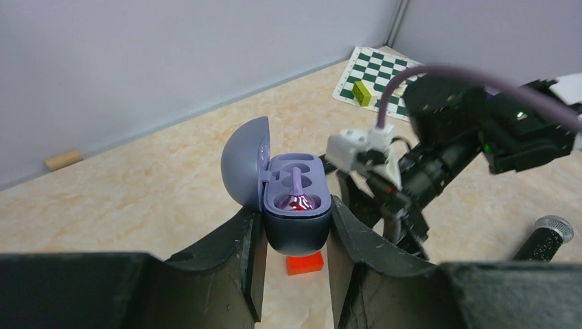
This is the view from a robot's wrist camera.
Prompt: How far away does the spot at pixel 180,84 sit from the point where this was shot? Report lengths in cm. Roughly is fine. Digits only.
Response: 61

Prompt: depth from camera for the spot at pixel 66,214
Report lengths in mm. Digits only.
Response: 455

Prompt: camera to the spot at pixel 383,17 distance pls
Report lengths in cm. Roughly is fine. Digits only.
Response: 95

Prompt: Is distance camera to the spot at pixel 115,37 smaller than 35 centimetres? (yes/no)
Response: No

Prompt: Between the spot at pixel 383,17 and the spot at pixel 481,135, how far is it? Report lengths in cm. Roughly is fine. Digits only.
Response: 78

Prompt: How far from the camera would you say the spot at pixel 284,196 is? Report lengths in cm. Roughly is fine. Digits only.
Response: 12

